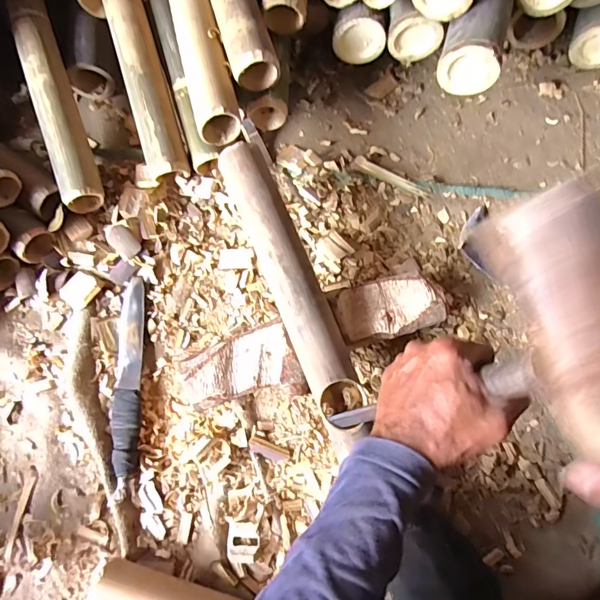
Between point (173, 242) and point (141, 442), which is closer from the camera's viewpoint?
point (141, 442)

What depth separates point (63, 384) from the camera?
22.97 inches

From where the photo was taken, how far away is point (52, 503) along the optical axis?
0.544 metres

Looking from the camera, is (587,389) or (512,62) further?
(512,62)

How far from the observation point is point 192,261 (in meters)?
0.627

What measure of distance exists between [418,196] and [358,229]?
97 millimetres

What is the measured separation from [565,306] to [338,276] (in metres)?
0.363

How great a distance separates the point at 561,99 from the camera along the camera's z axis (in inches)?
25.98

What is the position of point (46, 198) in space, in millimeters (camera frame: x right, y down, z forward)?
(-357, -143, 625)

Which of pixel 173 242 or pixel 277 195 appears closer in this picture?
pixel 277 195

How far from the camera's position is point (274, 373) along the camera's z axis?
533 mm

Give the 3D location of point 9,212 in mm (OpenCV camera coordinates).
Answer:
(-405, -122, 618)

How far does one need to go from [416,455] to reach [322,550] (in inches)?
3.54

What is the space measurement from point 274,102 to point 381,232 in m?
0.225

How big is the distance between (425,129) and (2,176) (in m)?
0.600

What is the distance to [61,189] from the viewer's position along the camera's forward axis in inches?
24.18

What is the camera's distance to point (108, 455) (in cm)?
55.0

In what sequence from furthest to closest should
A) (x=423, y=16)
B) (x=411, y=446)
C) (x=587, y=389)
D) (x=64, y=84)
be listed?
(x=64, y=84), (x=423, y=16), (x=411, y=446), (x=587, y=389)

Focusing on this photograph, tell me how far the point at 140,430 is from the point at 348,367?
275mm

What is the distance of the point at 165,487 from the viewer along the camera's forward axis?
53.8 centimetres

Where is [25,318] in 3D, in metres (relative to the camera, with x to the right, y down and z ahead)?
(-0.387, 0.027, 0.625)

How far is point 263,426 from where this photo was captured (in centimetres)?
55.2

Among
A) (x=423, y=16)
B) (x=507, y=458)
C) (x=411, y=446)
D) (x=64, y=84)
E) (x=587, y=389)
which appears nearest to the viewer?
(x=587, y=389)
